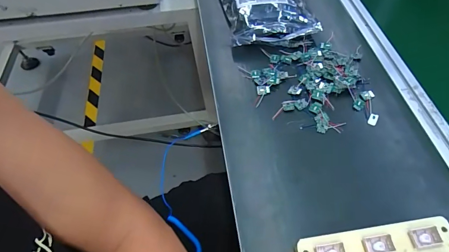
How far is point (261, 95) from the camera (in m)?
0.494
